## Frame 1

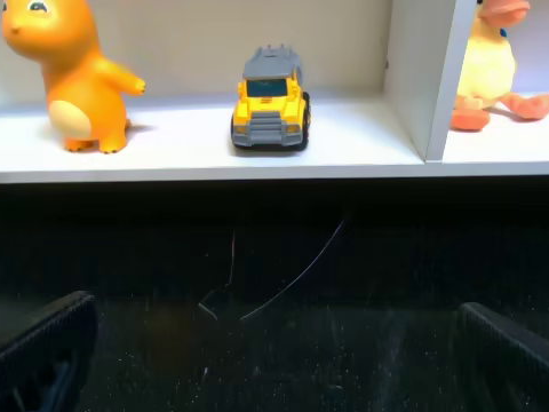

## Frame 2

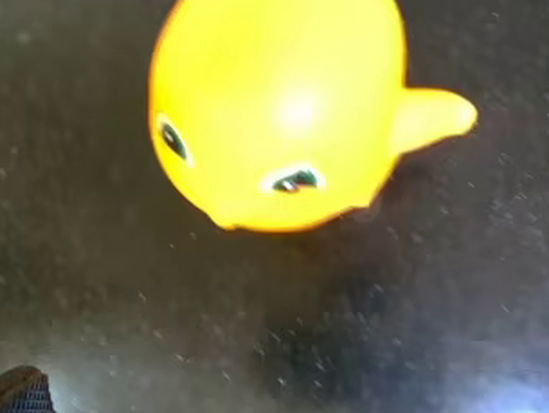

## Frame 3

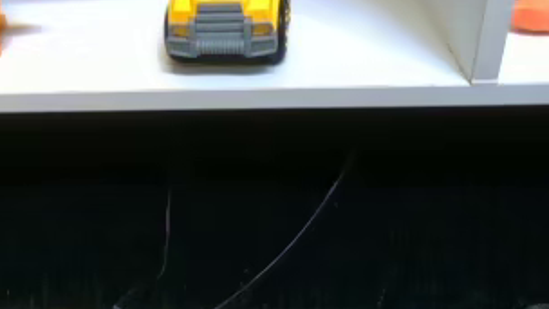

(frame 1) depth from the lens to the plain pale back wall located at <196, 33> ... 0.423 m.
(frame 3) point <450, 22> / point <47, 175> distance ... 0.271 m.
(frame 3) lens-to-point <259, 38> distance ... 0.292 m.
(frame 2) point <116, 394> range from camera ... 0.256 m.
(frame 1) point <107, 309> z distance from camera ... 0.298 m.
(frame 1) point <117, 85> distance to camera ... 0.314 m.
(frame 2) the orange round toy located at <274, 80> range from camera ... 0.122 m.
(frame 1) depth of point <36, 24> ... 0.254 m.
